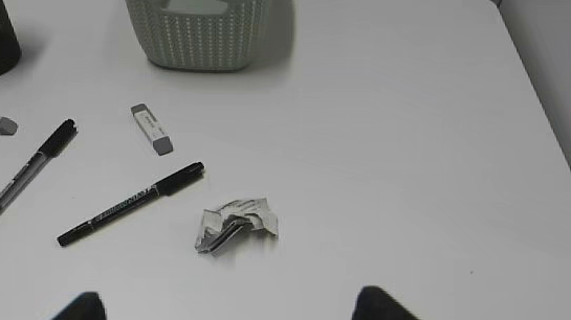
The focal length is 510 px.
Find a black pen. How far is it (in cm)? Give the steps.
Pixel: (174, 183)
Edges: (59, 242), (203, 167)
Span in the image = √((203 − 59)² + (242 − 167)²) = 162 px
True span ≈ 13.6 cm
Depth = focal length × true span ÷ span in the image = 510 × 13.6 ÷ 162 = 42.8 cm
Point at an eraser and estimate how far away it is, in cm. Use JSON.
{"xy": [148, 123], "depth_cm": 48.7}
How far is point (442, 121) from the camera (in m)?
0.512
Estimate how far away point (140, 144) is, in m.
0.485
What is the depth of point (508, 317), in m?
0.379
